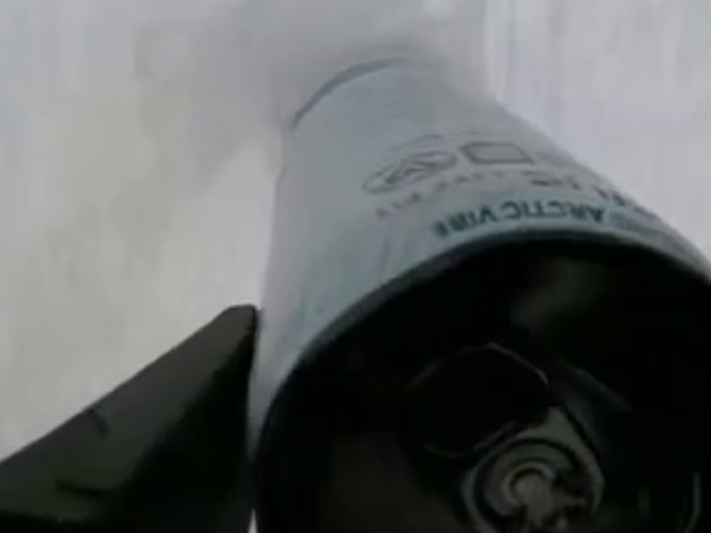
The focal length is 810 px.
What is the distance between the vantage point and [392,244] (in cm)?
8.0

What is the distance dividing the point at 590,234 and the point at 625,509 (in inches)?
1.21

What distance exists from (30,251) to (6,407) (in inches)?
1.93

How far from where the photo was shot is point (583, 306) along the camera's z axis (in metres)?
0.081

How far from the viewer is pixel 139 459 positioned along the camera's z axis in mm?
67

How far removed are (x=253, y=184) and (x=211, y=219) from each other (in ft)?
0.051

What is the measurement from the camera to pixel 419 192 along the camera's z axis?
3.47 inches

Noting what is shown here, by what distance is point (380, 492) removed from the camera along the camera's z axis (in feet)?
0.278

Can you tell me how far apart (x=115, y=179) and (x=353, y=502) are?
0.161 m

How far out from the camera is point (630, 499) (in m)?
0.084

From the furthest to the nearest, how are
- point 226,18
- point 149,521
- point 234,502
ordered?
point 226,18 → point 234,502 → point 149,521

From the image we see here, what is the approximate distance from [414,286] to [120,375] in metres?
0.181

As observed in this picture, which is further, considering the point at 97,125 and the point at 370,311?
the point at 97,125

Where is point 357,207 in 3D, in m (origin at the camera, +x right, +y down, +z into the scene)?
(0.000, -0.007, 0.094)

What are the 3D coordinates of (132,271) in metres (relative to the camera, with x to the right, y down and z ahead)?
(-0.063, 0.001, 0.232)

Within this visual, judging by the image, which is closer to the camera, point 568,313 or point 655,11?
point 568,313

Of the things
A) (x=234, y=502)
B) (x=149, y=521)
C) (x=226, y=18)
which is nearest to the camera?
(x=149, y=521)

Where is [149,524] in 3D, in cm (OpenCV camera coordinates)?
(-1.7, 2.1, 6.8)

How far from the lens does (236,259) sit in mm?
233

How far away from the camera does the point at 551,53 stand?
220 millimetres

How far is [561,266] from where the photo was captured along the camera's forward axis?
3.13 inches

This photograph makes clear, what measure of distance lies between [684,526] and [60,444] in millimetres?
62
